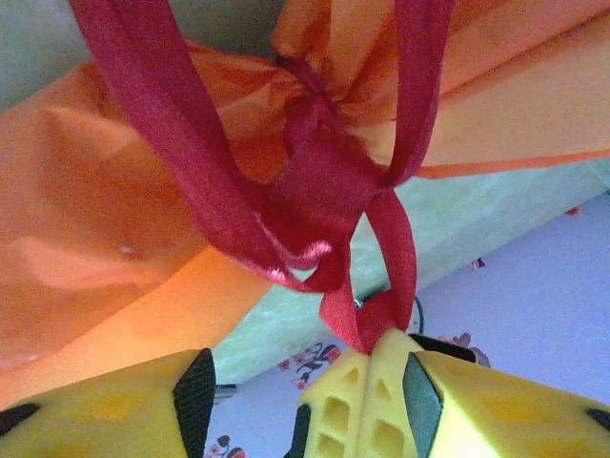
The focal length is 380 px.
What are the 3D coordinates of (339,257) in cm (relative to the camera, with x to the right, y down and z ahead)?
(0.8, 0.7, 9.0)

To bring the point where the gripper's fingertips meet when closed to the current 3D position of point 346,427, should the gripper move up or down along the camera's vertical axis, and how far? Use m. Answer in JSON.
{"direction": "down", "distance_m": 0.035}

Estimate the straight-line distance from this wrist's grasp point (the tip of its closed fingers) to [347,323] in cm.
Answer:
1.7

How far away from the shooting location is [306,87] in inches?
4.01

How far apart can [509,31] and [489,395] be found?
0.275 feet

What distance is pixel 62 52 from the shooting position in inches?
4.39

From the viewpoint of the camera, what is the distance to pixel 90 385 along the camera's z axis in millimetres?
71

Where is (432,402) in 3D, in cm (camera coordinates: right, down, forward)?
(2.6, 3.5, 7.6)

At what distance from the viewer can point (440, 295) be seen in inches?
24.84

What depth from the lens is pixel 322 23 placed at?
0.323ft

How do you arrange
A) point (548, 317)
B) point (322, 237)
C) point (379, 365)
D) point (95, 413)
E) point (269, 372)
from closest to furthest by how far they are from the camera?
point (95, 413)
point (322, 237)
point (379, 365)
point (548, 317)
point (269, 372)

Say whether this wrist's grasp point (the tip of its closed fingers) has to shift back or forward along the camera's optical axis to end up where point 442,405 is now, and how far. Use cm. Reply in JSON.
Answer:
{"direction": "back", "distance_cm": 2.5}

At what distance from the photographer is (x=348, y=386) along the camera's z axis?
0.403ft

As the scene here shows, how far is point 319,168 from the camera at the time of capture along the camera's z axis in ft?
0.274

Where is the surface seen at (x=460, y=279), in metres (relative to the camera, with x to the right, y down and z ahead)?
(0.263, 0.085, 0.629)

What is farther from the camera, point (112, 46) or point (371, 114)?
point (371, 114)

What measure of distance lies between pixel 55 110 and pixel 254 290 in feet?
0.226

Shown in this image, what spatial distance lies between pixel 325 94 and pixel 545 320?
619mm

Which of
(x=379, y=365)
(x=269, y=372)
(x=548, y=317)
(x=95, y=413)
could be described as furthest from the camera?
(x=269, y=372)

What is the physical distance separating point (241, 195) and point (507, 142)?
0.099m

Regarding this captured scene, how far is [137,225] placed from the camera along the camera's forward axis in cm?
8.9

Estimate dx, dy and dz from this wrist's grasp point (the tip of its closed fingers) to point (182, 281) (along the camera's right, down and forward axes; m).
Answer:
(-0.035, -0.015, 0.008)

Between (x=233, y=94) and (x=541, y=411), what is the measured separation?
3.71 inches

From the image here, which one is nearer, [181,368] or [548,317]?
[181,368]

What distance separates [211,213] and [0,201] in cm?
4.3

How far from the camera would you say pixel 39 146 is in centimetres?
8.0

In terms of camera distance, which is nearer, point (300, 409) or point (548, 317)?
point (300, 409)
